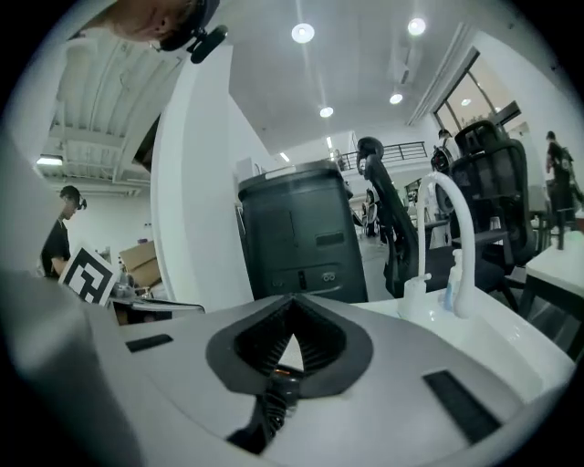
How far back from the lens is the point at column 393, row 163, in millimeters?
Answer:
4935 millimeters
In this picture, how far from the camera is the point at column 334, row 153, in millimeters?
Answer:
6136 millimeters
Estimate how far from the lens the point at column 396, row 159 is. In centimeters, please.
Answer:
496.1 centimeters
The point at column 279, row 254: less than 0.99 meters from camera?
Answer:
yes
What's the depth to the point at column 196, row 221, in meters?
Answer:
0.393 meters
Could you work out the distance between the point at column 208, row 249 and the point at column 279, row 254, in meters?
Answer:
0.299 meters
